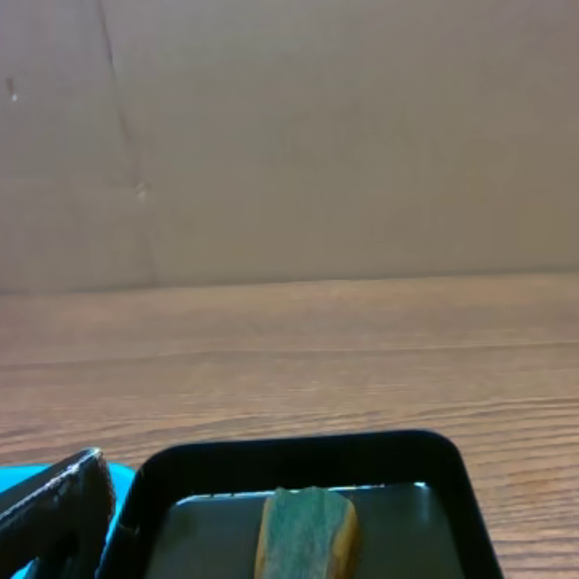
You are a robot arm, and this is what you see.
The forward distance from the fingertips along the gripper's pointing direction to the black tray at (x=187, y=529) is 143 millimetres.
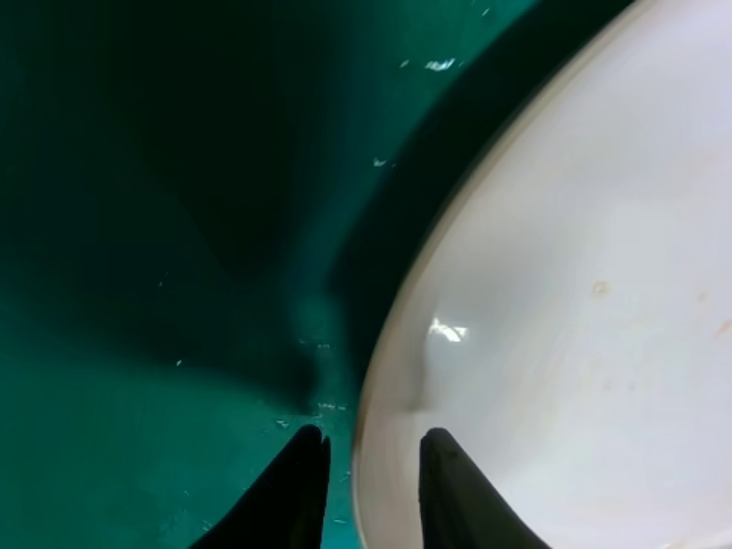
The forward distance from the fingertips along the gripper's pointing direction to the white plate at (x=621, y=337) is 34 millimetres.
